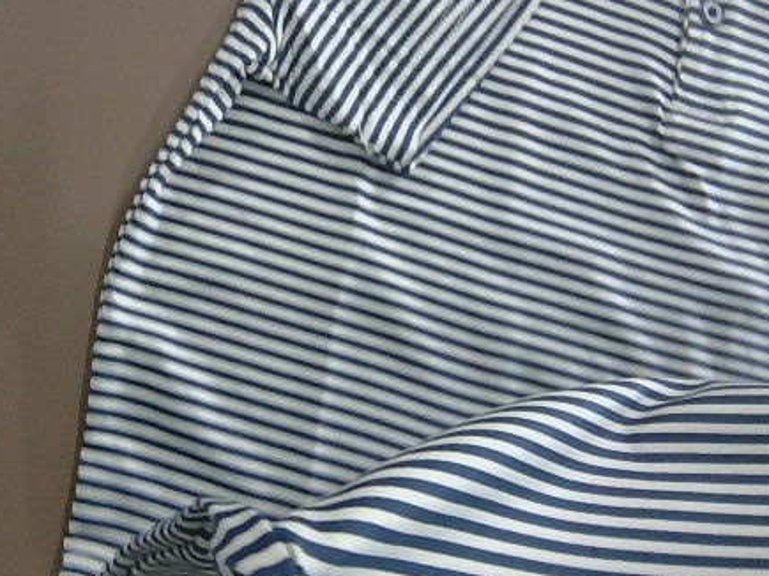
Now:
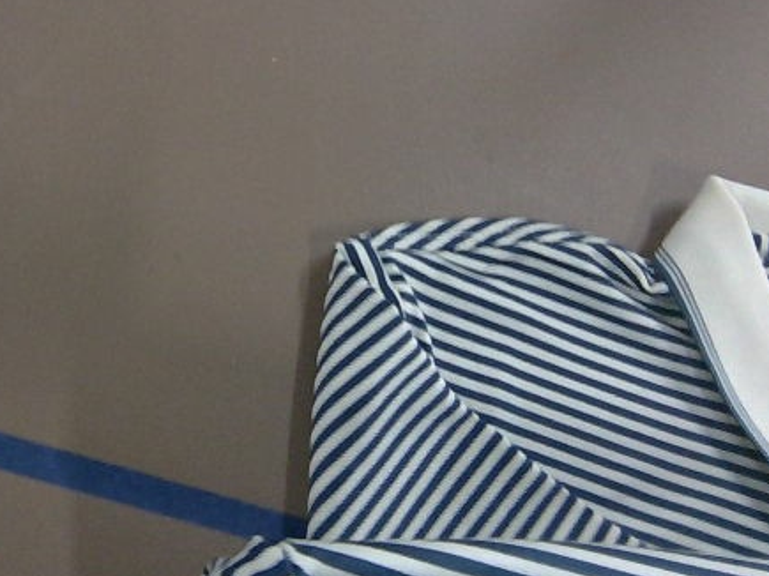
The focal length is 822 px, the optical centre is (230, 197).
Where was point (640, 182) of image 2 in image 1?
out of view
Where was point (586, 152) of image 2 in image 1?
out of view
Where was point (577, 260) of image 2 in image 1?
out of view
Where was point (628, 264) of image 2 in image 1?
out of view
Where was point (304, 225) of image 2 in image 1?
out of view
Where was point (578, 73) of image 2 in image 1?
out of view
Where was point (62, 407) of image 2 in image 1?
out of view
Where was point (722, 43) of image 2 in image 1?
out of view
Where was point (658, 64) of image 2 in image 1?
out of view
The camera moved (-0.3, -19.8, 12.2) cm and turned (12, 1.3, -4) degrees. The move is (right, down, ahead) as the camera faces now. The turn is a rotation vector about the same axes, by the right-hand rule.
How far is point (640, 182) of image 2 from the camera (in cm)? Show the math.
Match in image 1: out of view, so can't triangulate
Depth ≈ 31.4 cm
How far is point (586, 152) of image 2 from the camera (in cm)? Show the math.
Match in image 1: out of view, so can't triangulate
Depth ≈ 31.5 cm
